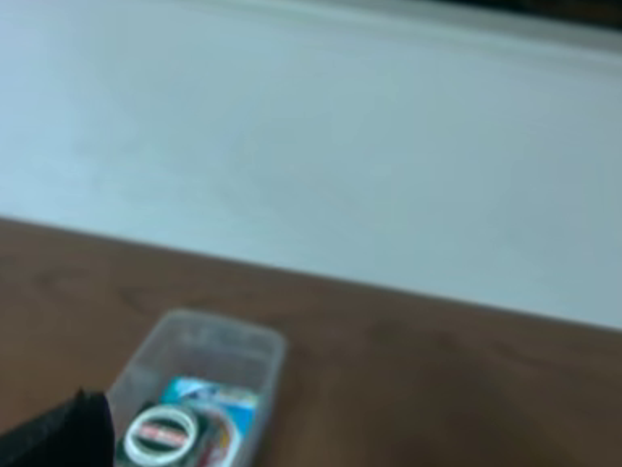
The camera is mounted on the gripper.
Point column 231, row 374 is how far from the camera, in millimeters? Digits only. 583
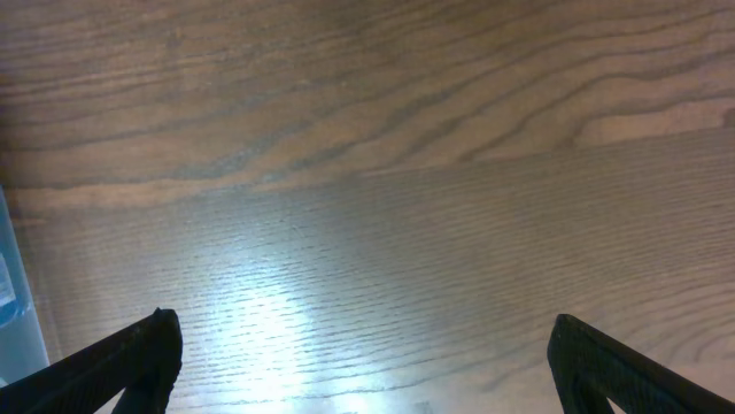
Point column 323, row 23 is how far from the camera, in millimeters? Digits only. 229
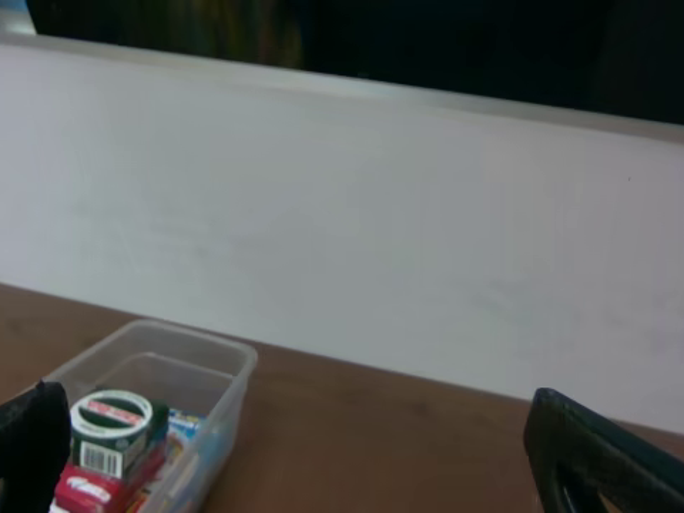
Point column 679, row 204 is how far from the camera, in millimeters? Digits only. 566
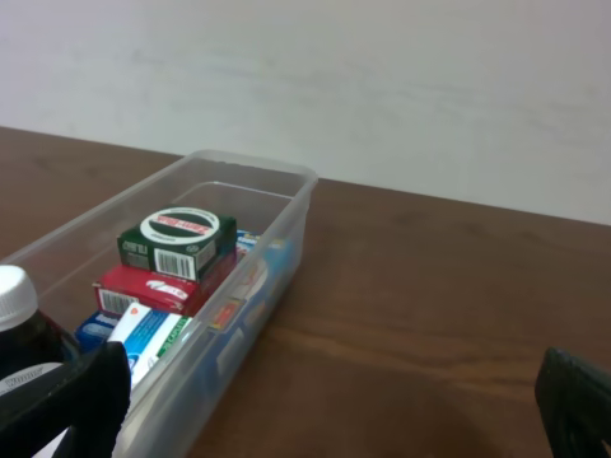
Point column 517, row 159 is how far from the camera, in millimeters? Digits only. 528
